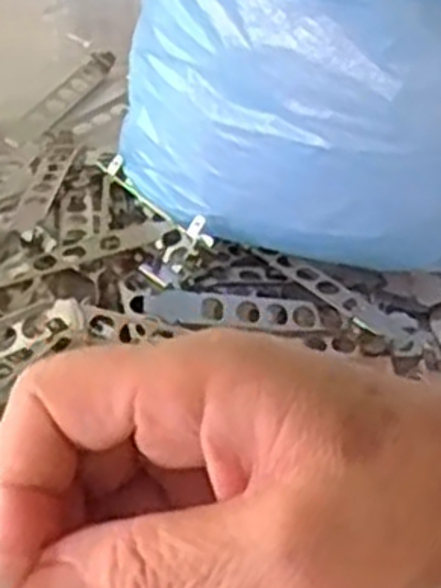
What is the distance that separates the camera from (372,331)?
487mm

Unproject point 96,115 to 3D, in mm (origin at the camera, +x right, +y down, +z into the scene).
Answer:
(-84, -122, 653)

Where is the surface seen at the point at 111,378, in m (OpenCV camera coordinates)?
(-0.026, 0.020, 0.234)

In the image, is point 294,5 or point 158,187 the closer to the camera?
point 294,5

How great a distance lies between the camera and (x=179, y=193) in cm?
51.8

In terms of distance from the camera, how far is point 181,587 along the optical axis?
0.222m

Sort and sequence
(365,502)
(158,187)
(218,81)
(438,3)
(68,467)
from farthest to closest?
(158,187) > (218,81) > (438,3) > (68,467) > (365,502)

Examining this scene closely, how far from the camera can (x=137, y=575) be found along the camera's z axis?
22.4cm

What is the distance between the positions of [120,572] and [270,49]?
26.8 cm

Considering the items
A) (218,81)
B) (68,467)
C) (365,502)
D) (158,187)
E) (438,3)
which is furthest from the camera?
(158,187)

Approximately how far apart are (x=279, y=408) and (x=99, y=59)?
1.741 feet

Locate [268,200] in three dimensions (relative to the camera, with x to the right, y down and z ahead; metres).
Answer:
(0.025, -0.047, 0.481)

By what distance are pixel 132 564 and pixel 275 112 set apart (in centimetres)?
27.0

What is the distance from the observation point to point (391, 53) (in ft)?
1.274

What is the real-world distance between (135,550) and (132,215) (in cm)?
34.4

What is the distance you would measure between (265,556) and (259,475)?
2.1 cm

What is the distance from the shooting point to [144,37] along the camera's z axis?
517 mm

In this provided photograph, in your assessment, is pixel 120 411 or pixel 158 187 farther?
pixel 158 187

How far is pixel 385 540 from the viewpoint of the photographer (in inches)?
8.47

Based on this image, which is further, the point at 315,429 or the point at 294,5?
the point at 294,5

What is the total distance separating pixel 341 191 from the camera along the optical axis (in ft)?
1.505

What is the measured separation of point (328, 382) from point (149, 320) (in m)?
0.249

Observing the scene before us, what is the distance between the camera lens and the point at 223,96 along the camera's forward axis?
18.18 inches
